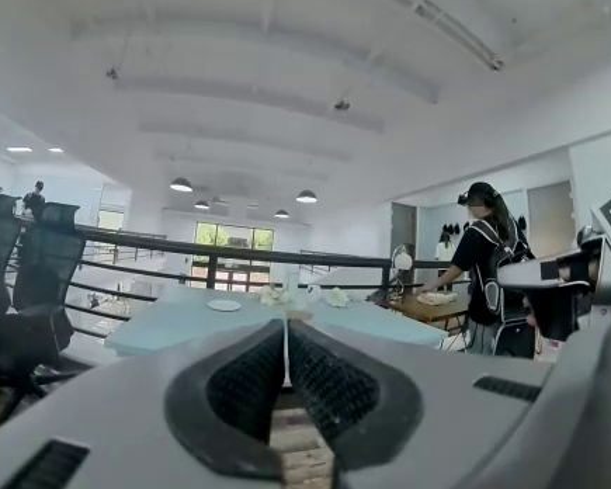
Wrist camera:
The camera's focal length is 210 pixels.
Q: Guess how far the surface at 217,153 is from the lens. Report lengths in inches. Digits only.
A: 192.1
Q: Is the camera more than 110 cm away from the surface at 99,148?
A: yes
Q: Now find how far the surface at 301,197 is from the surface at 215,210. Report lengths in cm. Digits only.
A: 270.9
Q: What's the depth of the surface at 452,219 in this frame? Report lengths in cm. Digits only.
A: 439.5
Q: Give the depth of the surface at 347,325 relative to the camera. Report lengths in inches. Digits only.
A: 34.6
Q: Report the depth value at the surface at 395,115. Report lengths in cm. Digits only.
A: 352.7
